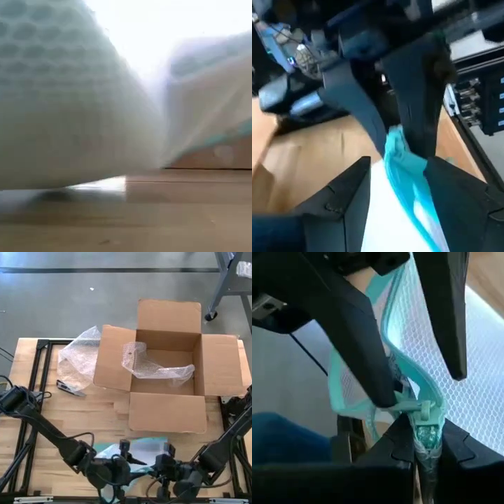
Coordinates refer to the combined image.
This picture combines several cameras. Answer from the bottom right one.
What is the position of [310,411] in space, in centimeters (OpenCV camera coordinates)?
(-37.5, 18.7, 131.7)

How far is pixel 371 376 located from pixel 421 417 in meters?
0.03

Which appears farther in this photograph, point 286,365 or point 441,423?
point 286,365

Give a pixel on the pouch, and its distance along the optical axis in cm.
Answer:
(416, 403), 9.5 cm

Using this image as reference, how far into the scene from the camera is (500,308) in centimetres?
34.5

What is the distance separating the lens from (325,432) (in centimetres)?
121.5

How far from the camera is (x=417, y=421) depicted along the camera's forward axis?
0.279 ft

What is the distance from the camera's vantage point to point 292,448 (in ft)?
2.13

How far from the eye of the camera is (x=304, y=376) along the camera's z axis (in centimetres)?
147.1

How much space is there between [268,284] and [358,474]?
89 mm

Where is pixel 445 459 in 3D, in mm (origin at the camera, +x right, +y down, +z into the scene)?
(20, 24, 65)

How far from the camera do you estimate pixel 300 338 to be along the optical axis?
1.68 metres

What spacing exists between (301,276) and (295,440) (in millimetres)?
641

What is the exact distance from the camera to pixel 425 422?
8.4 cm

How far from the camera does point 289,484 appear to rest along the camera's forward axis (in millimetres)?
37

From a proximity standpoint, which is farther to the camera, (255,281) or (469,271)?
(469,271)

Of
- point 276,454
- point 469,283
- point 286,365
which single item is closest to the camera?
point 469,283

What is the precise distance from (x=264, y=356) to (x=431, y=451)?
183.4 centimetres
